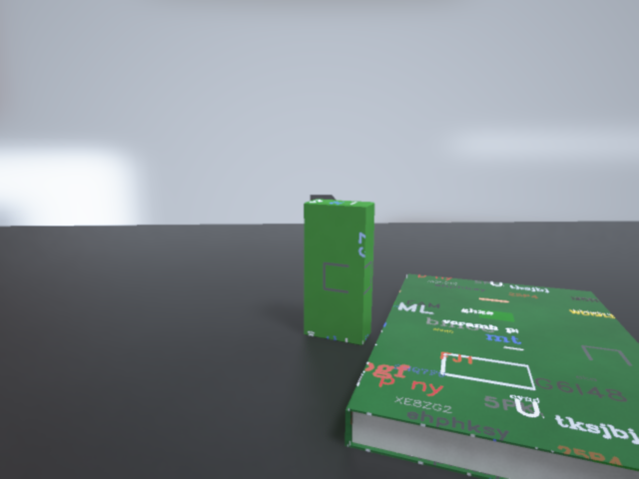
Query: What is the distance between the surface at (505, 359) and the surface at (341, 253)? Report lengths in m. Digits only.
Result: 0.102
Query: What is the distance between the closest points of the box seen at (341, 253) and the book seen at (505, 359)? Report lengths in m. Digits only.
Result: 0.012
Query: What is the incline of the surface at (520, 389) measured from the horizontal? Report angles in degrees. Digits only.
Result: 0
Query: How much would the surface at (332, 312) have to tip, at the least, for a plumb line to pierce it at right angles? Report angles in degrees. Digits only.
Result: 90
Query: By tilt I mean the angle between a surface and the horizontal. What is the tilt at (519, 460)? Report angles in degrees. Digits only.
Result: 90
